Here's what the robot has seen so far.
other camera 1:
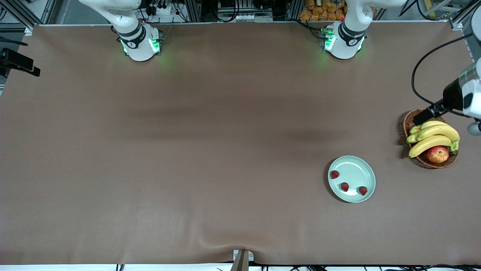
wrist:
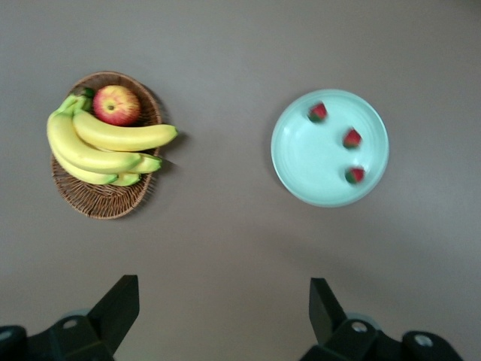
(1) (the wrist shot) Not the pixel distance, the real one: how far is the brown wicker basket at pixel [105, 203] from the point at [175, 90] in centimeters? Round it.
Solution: It's about 26 cm.
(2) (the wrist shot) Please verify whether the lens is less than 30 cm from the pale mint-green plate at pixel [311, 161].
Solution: no
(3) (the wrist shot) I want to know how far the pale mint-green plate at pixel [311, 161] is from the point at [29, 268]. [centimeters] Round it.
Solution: That's roughly 65 cm.
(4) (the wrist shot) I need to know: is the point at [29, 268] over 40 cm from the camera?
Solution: yes
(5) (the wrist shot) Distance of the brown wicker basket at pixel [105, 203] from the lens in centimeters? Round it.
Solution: Approximately 58 cm.
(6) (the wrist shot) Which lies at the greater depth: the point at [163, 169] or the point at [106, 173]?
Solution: My answer is the point at [163, 169].
